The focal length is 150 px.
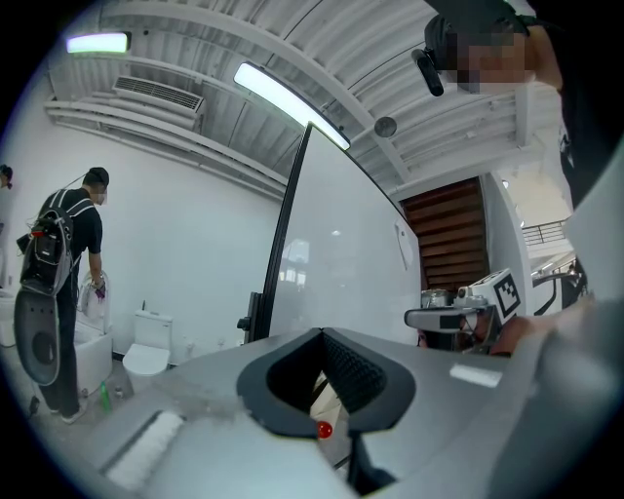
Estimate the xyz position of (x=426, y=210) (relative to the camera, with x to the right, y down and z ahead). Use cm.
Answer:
(177.1, -65.9, 197.4)

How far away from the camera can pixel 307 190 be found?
35.6 centimetres

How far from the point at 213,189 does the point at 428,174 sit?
2839mm

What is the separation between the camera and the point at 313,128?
41.7cm

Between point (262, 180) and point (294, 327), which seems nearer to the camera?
point (294, 327)

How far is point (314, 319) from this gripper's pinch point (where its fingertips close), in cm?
23.0

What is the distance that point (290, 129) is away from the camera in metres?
1.38

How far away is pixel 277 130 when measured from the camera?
139.6 centimetres

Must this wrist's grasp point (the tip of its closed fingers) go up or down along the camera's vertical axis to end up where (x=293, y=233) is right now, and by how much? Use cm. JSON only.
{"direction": "up", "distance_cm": 9.2}

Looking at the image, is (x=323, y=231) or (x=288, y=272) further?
(x=323, y=231)

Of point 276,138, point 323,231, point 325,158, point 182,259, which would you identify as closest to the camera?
point 323,231

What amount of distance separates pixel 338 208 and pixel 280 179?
67.69 inches

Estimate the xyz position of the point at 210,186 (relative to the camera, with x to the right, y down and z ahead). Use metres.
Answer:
(-1.397, -0.860, 1.615)

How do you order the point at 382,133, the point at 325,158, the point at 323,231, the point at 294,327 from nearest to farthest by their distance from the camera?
the point at 294,327
the point at 323,231
the point at 325,158
the point at 382,133

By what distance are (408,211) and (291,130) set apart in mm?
2143

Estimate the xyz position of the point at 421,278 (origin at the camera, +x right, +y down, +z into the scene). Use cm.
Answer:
(225.4, 57.5, 270.1)

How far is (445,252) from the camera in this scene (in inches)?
83.07

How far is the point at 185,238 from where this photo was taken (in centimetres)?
137.2

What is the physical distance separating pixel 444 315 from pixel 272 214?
231.4cm

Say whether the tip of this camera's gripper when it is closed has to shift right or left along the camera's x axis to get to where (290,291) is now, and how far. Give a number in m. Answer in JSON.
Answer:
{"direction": "left", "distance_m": 0.059}

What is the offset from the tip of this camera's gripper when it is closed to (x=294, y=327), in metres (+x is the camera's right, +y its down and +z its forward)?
(-0.050, 0.105, 0.171)

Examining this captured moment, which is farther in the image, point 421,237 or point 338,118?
point 421,237

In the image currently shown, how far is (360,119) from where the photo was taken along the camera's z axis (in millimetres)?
1044

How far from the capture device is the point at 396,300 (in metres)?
0.62

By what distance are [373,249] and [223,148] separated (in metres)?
1.86

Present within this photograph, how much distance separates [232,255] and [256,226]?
0.54 metres

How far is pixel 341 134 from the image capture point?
1.12 metres
